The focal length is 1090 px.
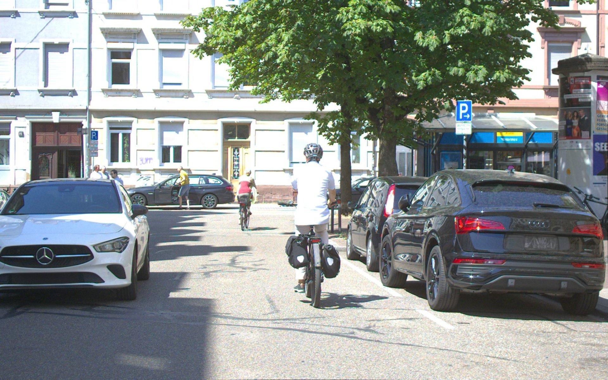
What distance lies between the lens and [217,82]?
165ft

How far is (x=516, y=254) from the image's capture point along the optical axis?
37.8 feet

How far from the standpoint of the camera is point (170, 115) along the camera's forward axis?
165ft

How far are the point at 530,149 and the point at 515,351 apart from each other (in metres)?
23.0

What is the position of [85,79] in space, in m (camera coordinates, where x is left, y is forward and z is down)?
(9.95, 49.95, -4.87)

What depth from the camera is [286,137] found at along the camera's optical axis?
50.7 m

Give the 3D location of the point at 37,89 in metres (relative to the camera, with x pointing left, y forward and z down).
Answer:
(12.16, 49.83, -4.41)

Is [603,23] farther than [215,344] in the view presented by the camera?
Yes

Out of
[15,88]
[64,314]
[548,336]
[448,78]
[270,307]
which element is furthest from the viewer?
[15,88]

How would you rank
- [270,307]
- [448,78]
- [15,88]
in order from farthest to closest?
1. [15,88]
2. [448,78]
3. [270,307]

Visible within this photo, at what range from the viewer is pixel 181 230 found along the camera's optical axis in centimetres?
2913

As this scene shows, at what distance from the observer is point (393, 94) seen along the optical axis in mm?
24463

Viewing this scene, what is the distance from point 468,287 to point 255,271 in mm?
6111

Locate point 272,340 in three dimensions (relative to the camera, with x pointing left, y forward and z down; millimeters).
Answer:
(257, 9480, 1342)

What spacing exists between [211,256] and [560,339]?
1055 cm

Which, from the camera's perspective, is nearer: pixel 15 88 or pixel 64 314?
pixel 64 314

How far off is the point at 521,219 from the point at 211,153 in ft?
130

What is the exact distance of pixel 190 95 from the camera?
5032cm

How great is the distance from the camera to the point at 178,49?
165ft

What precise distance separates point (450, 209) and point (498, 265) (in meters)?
1.08

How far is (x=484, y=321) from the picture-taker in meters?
11.6

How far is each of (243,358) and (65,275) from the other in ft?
12.2

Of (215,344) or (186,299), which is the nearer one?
(215,344)
